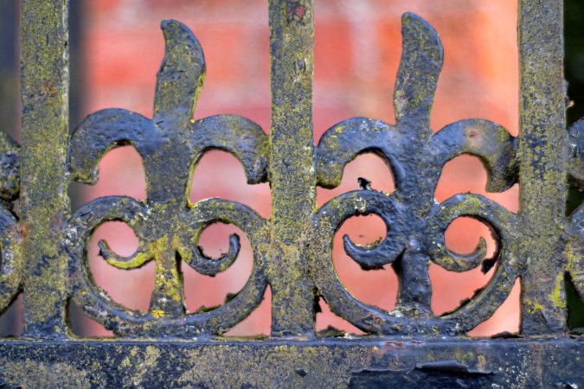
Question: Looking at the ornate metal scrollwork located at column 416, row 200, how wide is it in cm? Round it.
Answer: About 10 cm.

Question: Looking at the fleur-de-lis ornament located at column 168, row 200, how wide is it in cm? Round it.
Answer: About 10 cm.

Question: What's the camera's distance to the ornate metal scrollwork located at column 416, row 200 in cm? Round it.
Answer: About 53 cm.

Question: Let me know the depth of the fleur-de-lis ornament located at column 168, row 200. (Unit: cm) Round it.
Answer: About 53 cm.

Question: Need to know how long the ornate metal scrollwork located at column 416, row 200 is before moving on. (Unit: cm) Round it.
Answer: About 16 cm.

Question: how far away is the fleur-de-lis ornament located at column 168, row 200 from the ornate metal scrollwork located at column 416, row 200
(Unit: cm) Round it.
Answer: About 13 cm.

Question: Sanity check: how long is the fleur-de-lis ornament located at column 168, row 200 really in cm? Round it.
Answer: About 16 cm.

